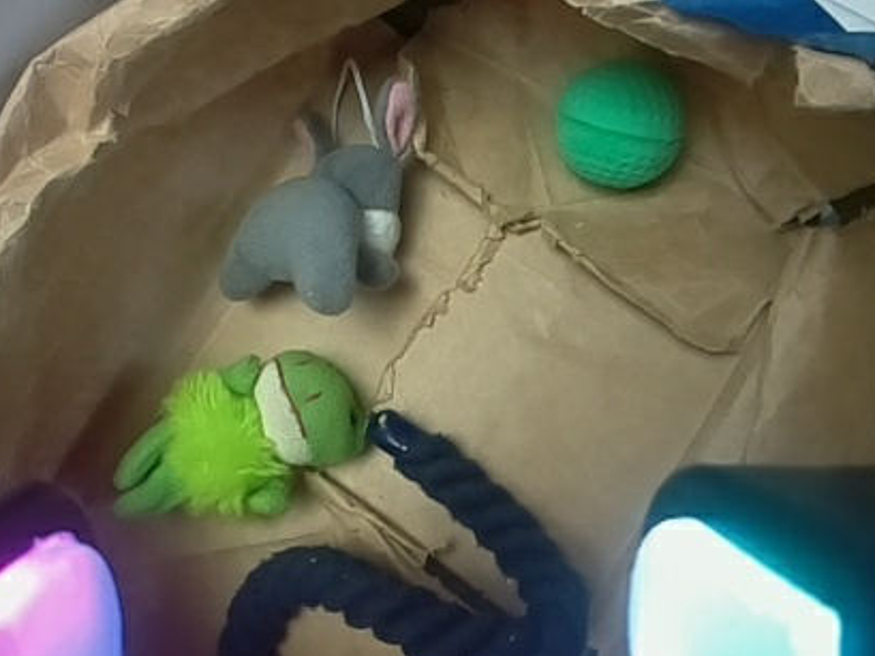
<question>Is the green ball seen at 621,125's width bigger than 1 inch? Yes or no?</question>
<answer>yes</answer>
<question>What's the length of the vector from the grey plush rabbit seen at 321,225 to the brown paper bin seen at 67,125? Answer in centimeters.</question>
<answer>7.5 centimeters</answer>
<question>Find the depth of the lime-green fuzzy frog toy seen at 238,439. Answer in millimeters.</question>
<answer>209 millimeters</answer>
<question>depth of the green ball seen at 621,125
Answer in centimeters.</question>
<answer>21.2 centimeters</answer>
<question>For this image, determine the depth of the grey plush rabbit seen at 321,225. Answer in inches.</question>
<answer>8.2 inches</answer>
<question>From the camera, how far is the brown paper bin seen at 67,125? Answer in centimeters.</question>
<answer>18.7 centimeters</answer>
